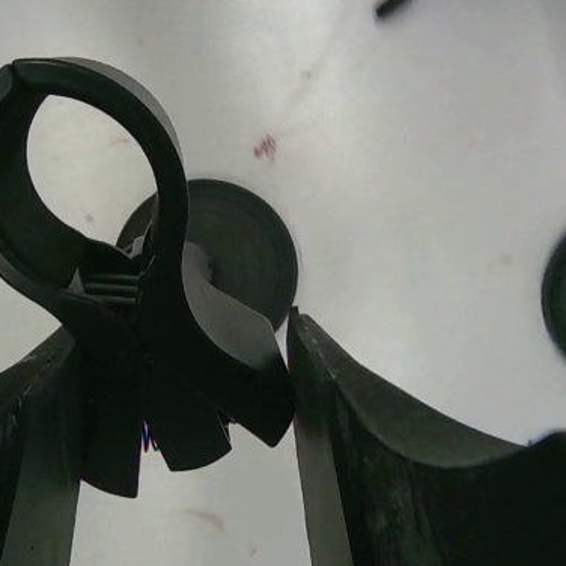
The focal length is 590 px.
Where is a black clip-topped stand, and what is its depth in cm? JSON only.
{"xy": [181, 360], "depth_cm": 12.7}
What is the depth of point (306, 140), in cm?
35.4
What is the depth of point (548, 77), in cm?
33.5
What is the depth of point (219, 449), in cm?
13.9
